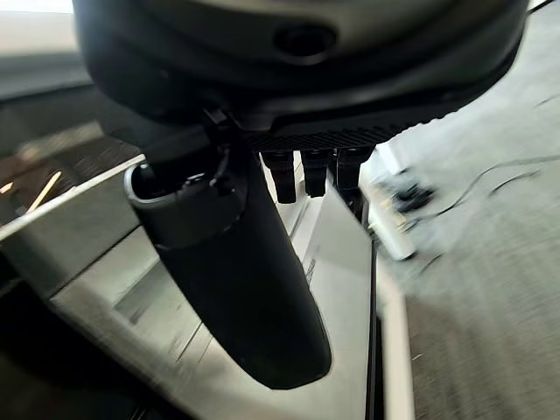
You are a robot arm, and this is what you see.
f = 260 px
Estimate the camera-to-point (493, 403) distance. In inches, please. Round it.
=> 18 in
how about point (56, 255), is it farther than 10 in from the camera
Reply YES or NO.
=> NO
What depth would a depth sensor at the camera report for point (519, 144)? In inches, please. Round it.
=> 36 in
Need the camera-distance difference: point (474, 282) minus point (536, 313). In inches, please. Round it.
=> 5 in
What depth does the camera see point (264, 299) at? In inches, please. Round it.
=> 3 in
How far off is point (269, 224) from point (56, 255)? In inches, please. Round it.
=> 7 in
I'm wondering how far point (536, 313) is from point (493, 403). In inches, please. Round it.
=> 8 in
